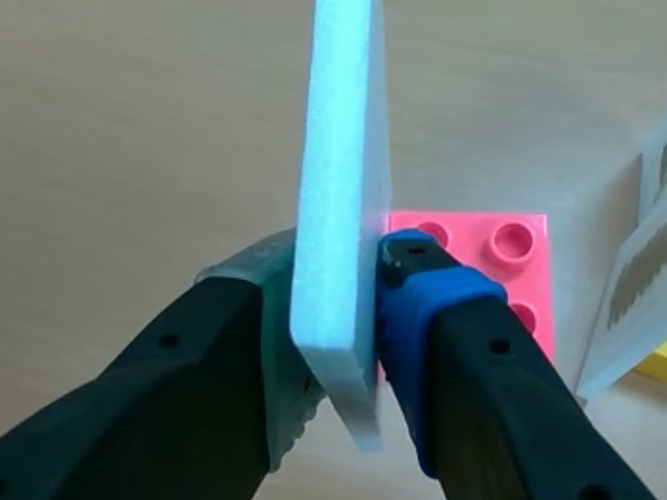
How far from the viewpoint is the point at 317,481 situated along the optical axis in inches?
9.89

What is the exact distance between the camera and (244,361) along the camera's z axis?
0.338 ft

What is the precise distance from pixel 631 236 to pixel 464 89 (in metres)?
0.100

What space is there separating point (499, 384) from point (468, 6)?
0.972 ft

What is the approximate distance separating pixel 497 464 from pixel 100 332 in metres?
0.221

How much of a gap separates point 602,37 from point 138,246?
8.89 inches

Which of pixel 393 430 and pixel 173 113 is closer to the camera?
pixel 393 430

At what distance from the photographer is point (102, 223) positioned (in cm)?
29.2

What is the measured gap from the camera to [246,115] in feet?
1.032

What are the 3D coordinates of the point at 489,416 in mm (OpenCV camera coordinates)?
(16, 17, 77)

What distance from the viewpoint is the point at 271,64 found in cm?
32.6

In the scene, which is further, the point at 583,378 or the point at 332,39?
the point at 583,378

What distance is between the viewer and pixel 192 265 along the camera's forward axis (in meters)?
0.285

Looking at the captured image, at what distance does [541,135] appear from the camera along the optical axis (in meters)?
0.313

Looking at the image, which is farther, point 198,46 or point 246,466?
point 198,46

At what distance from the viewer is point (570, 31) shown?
0.338 m

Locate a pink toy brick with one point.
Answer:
(497, 257)

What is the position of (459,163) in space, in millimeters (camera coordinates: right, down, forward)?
(52, -36, 306)
